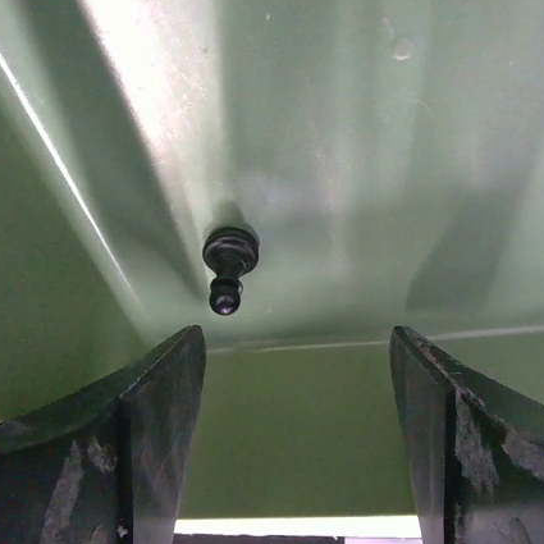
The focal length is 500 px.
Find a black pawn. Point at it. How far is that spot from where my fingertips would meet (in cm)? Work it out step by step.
Where the fingertips would meet: at (293, 342), depth ≈ 14.9 cm
Black pawn: at (231, 248), depth ≈ 13.7 cm
Ahead = object depth - fingertip depth = 13.7 - 14.9 = -1.2 cm
Right of the fingertips ≈ -1.7 cm
Down from the fingertips ≈ -2.7 cm
Total distance = √(ahead² + right² + down²) = √((-1.2)² + (-1.7)² + (-2.7)²) = 3.4 cm
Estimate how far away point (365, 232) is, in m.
0.137
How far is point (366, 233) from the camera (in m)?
0.138
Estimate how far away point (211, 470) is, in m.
0.147
